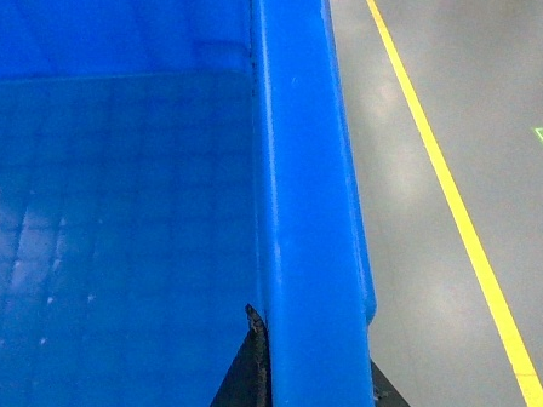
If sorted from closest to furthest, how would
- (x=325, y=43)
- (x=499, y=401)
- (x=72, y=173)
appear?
(x=325, y=43) → (x=72, y=173) → (x=499, y=401)

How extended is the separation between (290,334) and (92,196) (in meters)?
0.224

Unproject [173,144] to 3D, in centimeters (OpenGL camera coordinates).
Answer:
(-5.8, 3.5, -28.9)

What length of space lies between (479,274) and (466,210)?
31.9 cm

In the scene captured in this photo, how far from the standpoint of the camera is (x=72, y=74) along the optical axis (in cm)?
30.6

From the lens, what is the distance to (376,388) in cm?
7.4

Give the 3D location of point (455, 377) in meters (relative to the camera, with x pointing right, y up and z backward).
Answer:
(0.463, -0.442, -1.233)

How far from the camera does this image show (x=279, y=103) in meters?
0.097

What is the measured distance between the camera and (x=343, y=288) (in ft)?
0.263

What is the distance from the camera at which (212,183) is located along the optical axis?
27.9 centimetres

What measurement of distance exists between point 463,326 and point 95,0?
134.5 centimetres

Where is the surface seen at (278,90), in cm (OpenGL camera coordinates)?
(0.1, 2.2, -9.8)

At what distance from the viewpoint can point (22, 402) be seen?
0.219 metres

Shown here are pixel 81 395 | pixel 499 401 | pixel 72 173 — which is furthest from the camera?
pixel 499 401

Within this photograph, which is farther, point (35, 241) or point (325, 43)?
point (35, 241)

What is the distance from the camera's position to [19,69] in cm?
30.0

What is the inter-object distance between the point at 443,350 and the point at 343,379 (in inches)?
53.21

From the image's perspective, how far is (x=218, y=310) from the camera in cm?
24.4

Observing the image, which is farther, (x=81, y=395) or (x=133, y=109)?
(x=133, y=109)

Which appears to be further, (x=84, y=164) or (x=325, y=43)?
(x=84, y=164)

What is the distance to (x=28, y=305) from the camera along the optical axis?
0.243m

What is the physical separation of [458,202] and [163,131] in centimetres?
168.6

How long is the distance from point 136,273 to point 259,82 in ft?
0.581
